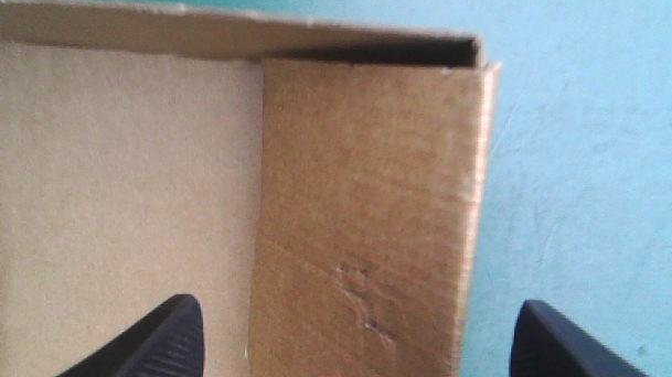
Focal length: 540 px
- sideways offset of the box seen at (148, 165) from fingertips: left 96 millimeters
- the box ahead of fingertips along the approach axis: 139 millimeters
